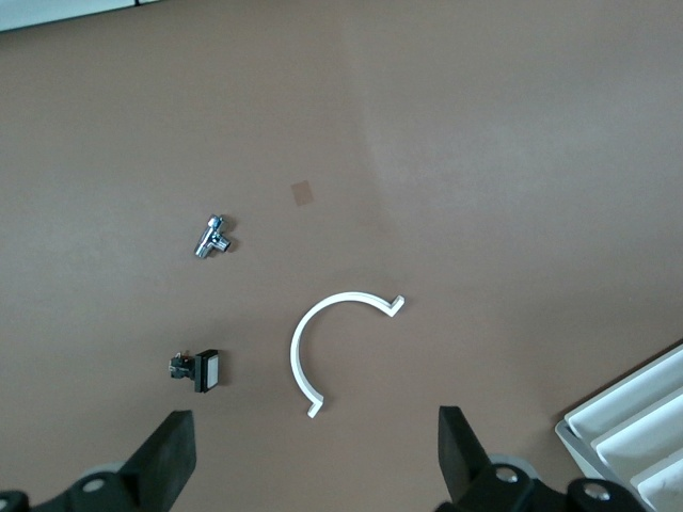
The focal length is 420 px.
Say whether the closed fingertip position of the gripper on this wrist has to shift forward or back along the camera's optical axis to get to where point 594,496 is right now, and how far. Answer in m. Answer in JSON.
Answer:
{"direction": "back", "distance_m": 0.071}

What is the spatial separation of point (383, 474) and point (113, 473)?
52.4 cm

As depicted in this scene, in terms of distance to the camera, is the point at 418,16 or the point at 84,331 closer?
the point at 418,16

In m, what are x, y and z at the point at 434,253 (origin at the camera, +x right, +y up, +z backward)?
(0.119, 0.010, -0.546)

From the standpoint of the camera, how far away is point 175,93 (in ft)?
1.792

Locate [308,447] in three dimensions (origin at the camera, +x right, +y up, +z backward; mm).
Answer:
(-49, -256, -565)

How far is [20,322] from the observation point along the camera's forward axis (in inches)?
22.40

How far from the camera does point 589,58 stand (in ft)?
1.730

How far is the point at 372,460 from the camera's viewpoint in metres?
0.563

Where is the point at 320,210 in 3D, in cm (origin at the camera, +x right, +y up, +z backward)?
(-3.2, 6.6, -54.8)

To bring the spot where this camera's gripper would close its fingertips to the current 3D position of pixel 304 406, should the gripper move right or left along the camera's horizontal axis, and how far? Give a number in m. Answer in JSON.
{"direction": "left", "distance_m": 0.044}

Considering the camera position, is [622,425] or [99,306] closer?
[622,425]

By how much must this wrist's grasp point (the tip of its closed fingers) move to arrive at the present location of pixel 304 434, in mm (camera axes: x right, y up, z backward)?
(-45, -176, -400)

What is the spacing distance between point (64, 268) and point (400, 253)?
0.460 m

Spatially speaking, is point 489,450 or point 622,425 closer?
point 622,425

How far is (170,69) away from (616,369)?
715mm

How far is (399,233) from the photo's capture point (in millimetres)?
546

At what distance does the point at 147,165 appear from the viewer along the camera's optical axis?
1.811 ft

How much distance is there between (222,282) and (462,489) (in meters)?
0.483

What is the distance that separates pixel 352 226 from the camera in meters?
0.547

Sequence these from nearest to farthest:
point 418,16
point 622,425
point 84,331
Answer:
point 622,425 < point 418,16 < point 84,331

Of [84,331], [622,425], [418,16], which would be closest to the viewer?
[622,425]

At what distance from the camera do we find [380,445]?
1.842ft

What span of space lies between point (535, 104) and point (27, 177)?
68.6 centimetres

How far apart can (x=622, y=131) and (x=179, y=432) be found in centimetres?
61.4

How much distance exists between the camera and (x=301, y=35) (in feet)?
1.763

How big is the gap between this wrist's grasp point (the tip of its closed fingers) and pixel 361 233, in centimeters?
39.7
